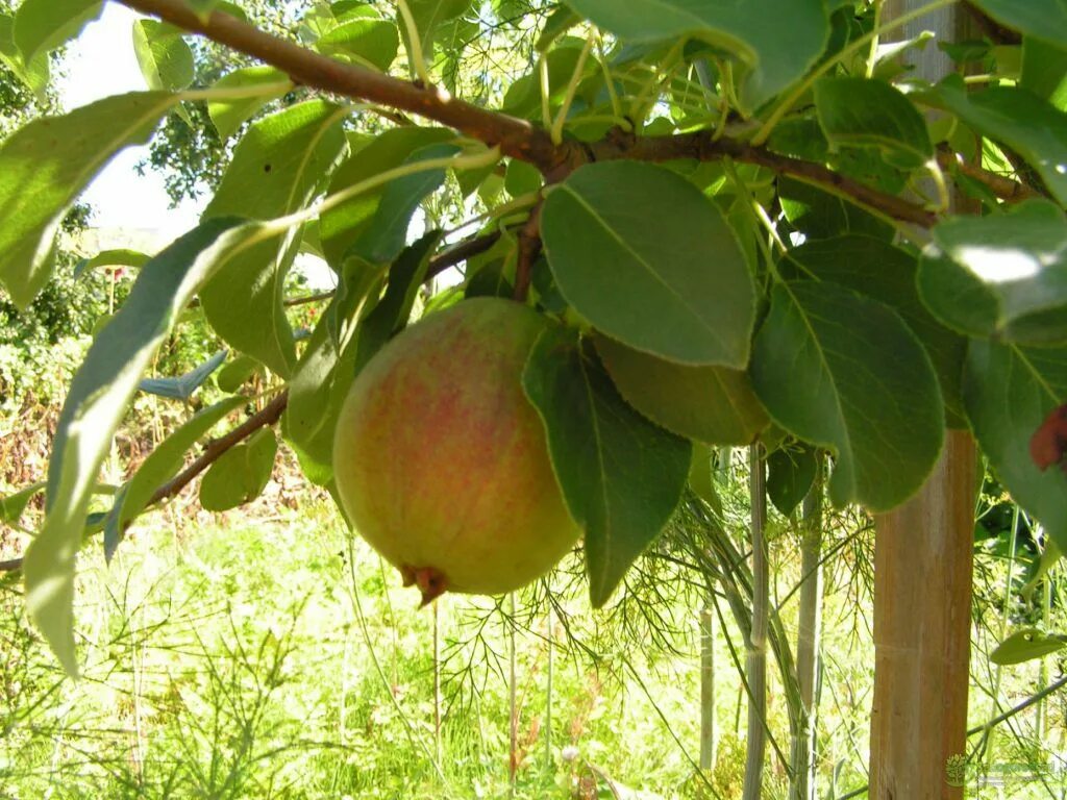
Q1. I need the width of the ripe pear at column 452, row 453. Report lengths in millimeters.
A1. The ripe pear at column 452, row 453 measures 67 millimeters across.

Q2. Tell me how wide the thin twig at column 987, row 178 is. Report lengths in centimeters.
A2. The width of the thin twig at column 987, row 178 is 0.5 centimeters.

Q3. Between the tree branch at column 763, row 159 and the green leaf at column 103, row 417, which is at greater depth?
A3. For the tree branch at column 763, row 159 versus the green leaf at column 103, row 417, the deeper object is the tree branch.

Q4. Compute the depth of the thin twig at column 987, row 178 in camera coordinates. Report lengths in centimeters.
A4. The thin twig at column 987, row 178 appears at a camera distance of 49.7 centimeters.

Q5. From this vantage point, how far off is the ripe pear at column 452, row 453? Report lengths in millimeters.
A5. The ripe pear at column 452, row 453 sits 384 millimeters from the camera.

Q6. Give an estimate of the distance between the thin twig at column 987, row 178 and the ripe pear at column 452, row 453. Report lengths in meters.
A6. Straight-line distance, the thin twig at column 987, row 178 to the ripe pear at column 452, row 453: 0.209 meters.

